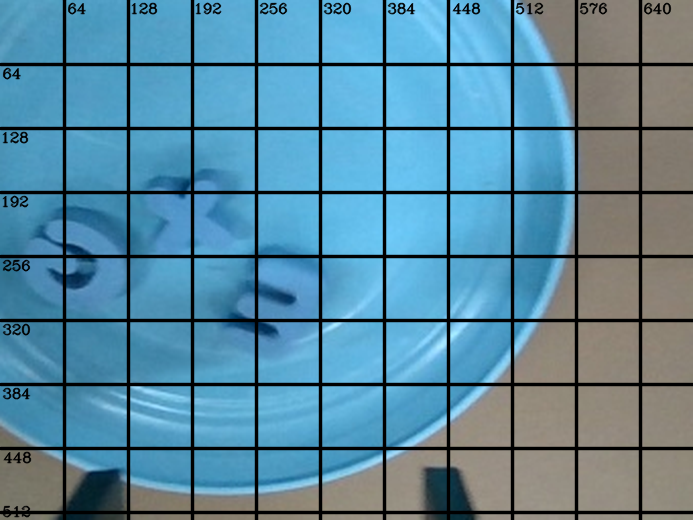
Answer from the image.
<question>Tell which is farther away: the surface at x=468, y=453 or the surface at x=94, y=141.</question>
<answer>the surface at x=468, y=453</answer>
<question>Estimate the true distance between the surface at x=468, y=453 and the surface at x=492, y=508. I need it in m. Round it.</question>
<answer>approx. 0.03m</answer>
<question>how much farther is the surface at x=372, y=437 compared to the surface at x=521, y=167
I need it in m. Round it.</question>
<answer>approx. 0.04m</answer>
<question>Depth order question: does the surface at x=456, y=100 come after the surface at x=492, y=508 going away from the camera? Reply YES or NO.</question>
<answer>NO</answer>
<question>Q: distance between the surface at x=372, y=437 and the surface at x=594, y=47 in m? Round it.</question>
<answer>approx. 0.14m</answer>
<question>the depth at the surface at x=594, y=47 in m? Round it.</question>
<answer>approx. 0.23m</answer>
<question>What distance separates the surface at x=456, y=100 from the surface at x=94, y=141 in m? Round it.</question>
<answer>approx. 0.10m</answer>
